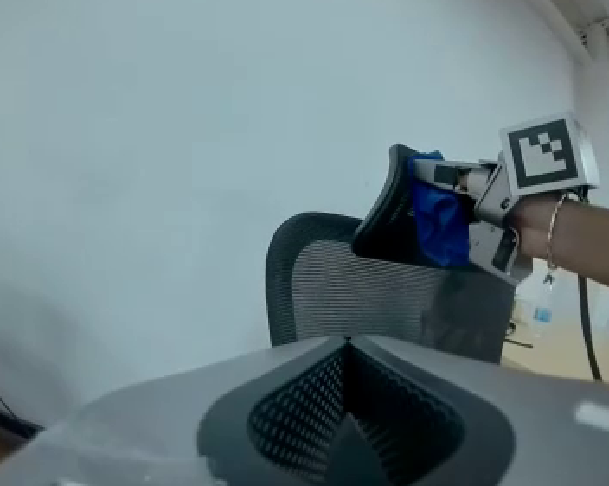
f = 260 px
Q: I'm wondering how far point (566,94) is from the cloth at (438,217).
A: Around 1840 millimeters.
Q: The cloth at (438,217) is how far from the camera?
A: Around 266 millimeters.
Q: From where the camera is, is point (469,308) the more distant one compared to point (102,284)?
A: No.
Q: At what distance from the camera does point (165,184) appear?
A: Around 609 millimeters.
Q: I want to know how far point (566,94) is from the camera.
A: Around 974 millimeters.
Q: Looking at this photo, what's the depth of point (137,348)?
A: Around 649 millimeters.
